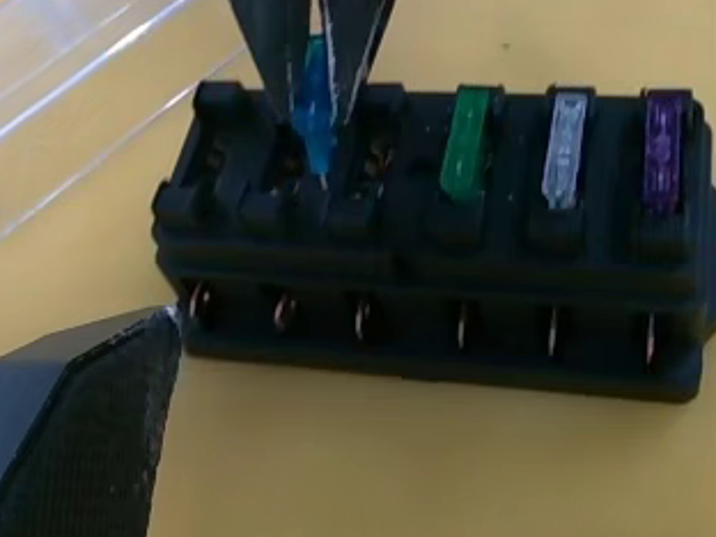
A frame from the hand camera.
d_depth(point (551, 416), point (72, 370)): 8 cm
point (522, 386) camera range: 16 cm
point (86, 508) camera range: 8 cm
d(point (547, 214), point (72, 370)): 8 cm
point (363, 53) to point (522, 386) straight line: 7 cm
